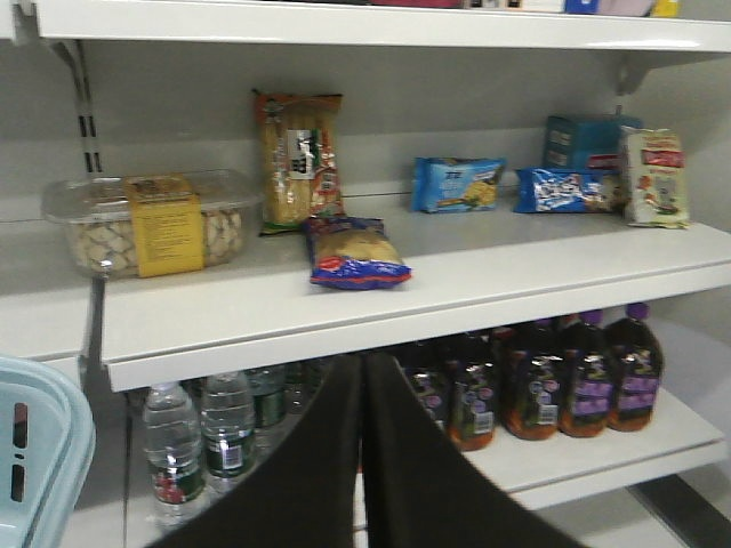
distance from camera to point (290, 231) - 82.7 centimetres.
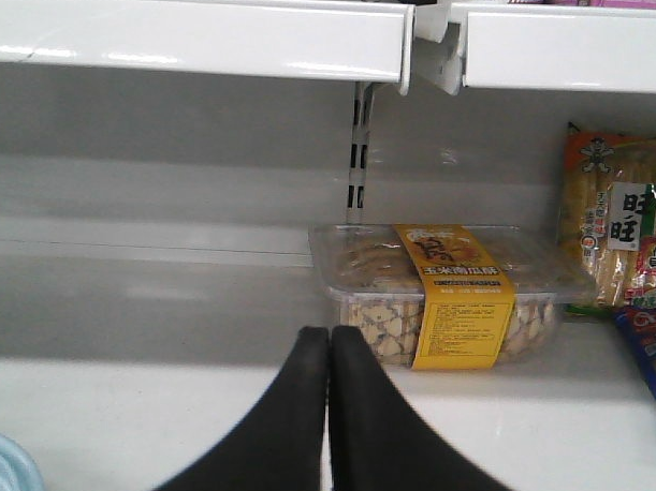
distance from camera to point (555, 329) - 46.9 centimetres.
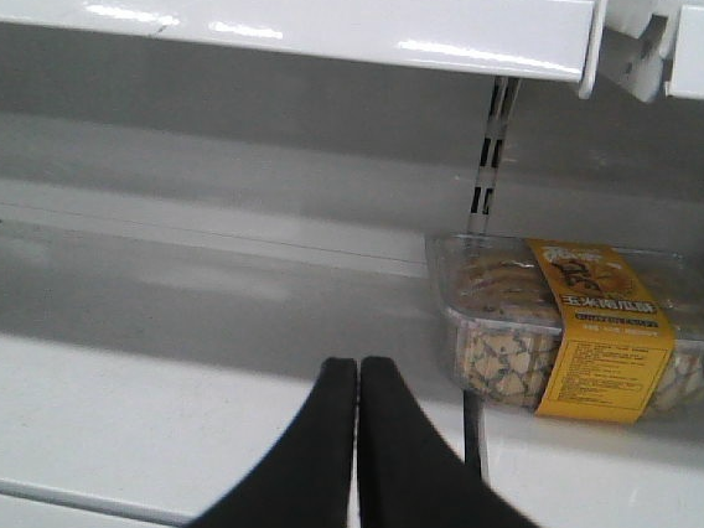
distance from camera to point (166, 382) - 47.3 centimetres.
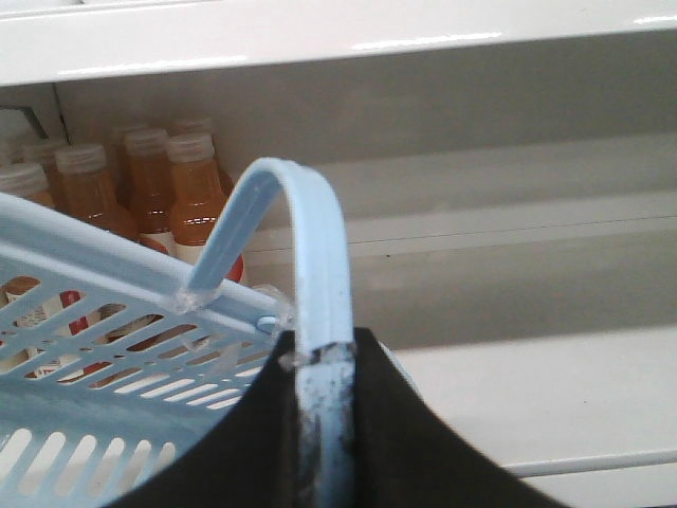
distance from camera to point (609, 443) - 36.6 centimetres.
